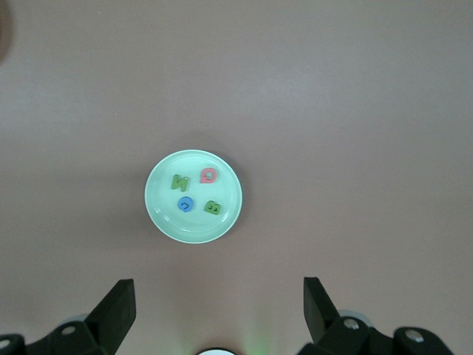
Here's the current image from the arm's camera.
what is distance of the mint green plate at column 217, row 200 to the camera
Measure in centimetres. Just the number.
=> 60.5
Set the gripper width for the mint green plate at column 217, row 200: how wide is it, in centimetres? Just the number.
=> 19.7
